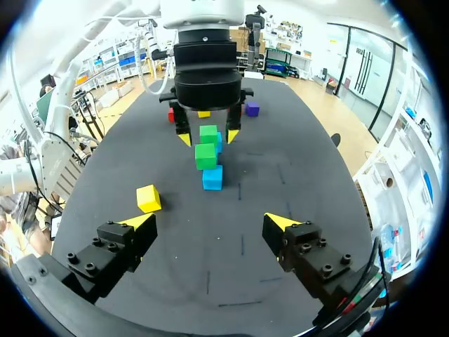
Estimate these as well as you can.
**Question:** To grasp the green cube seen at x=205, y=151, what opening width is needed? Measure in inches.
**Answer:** 1.2 inches

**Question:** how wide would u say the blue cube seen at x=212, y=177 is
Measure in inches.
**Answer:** 1.1 inches

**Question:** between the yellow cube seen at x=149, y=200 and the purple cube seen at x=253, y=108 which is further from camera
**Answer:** The purple cube

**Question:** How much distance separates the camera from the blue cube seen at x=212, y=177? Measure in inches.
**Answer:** 8.9 inches

